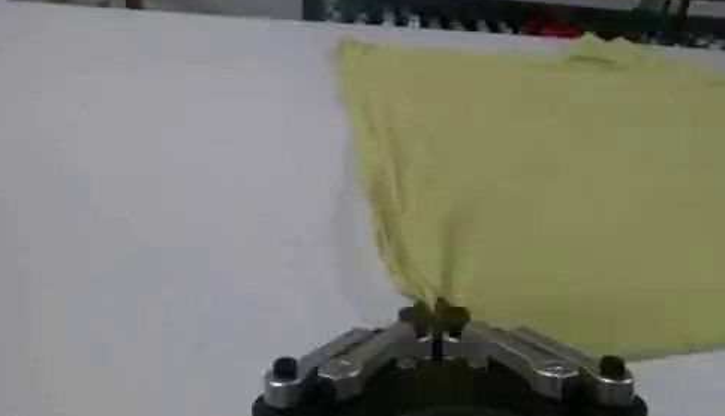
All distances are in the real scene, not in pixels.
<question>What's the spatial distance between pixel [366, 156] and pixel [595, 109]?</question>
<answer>It comes to 24.3 cm.</answer>
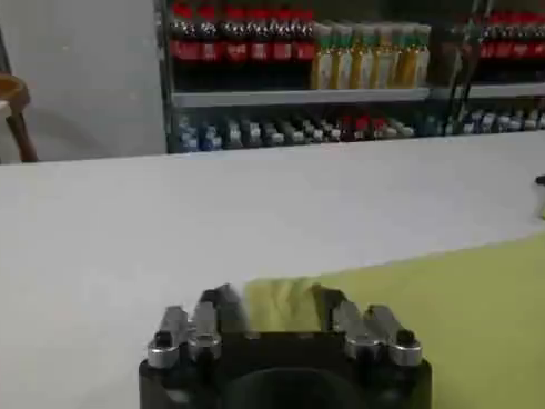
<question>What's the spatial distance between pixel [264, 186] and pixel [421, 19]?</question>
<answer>It comes to 126.6 cm.</answer>
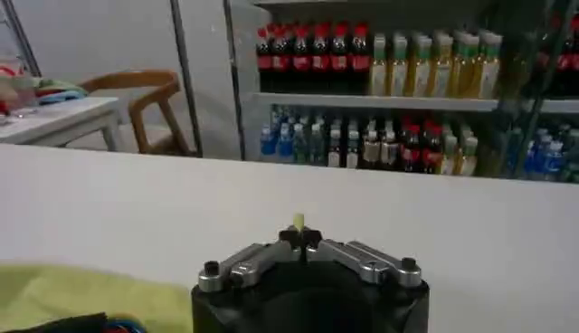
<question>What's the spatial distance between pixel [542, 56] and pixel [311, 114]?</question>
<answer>It comes to 80.5 cm.</answer>
